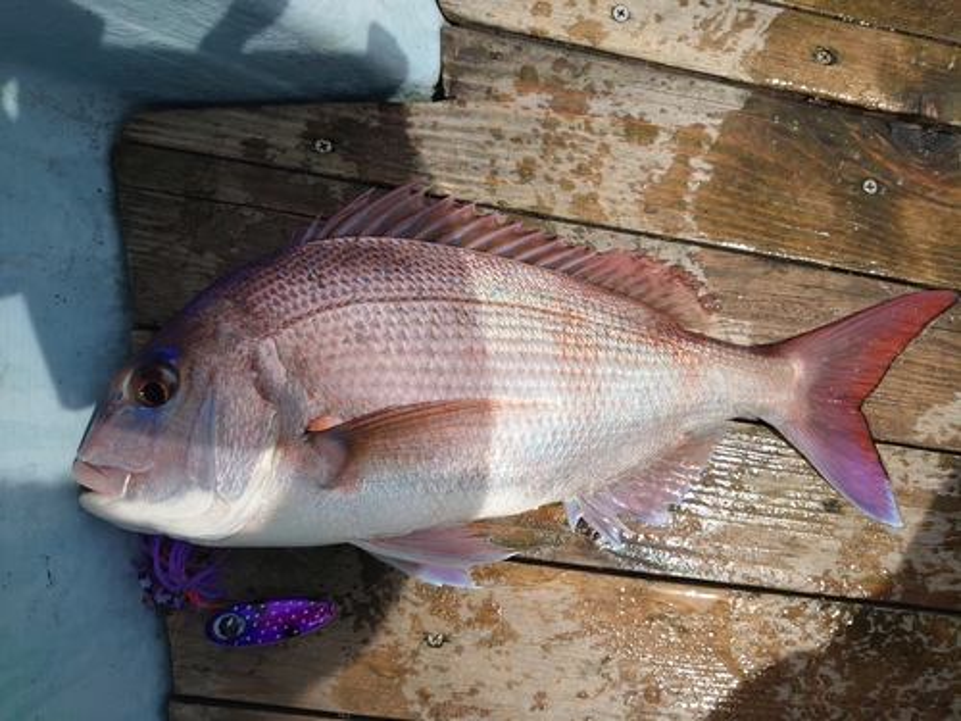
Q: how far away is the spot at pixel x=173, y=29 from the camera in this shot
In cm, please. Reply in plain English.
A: The camera depth at the spot at pixel x=173, y=29 is 40.7 cm.
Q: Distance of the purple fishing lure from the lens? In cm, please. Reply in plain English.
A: Seen from the camera, the purple fishing lure lies at a depth of 48.1 cm.
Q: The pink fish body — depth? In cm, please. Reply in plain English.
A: The depth of the pink fish body is 40.5 cm.
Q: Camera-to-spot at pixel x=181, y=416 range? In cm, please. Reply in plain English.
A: The distance between the lens and the spot at pixel x=181, y=416 is 37.4 cm.
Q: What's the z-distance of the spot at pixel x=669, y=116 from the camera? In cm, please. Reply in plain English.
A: From the viewpoint of this photo, the spot at pixel x=669, y=116 is 52.2 cm away.
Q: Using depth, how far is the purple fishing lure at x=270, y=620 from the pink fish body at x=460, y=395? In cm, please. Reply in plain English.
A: The Euclidean distance from the purple fishing lure at x=270, y=620 to the pink fish body at x=460, y=395 measures 18.7 cm.
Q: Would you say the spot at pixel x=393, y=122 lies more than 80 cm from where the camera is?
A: no
